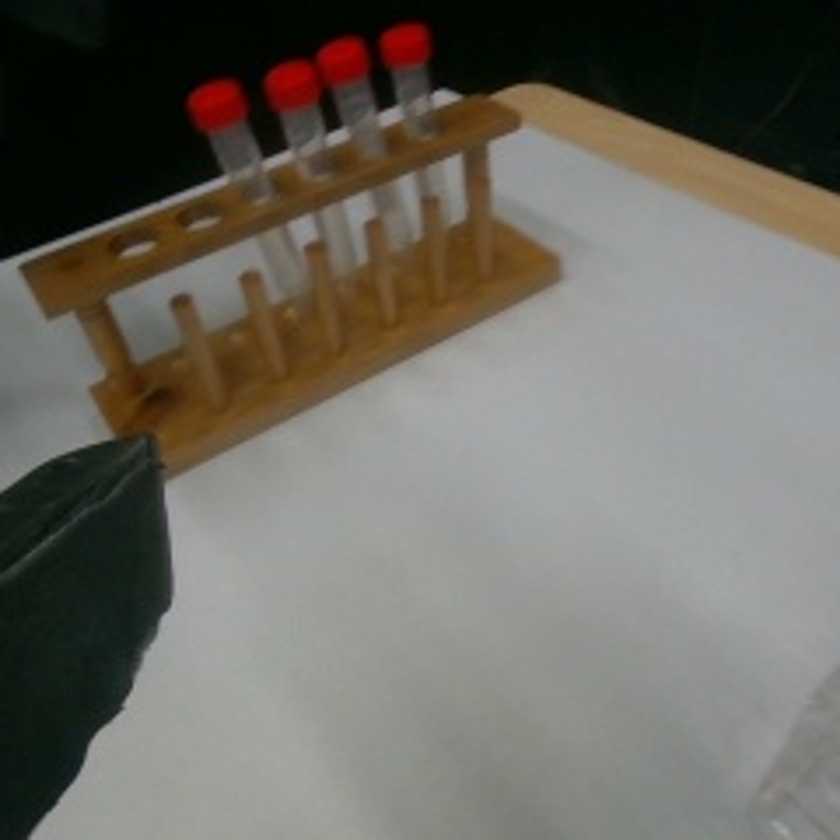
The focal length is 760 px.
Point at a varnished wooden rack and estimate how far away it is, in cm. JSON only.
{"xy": [253, 369], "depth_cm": 36.1}
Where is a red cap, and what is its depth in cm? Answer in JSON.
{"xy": [407, 36], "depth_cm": 33.8}
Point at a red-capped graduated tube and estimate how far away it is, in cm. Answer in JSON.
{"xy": [218, 99], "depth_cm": 30.0}
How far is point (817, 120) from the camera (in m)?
1.449
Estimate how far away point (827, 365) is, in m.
0.359
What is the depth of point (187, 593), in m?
0.292
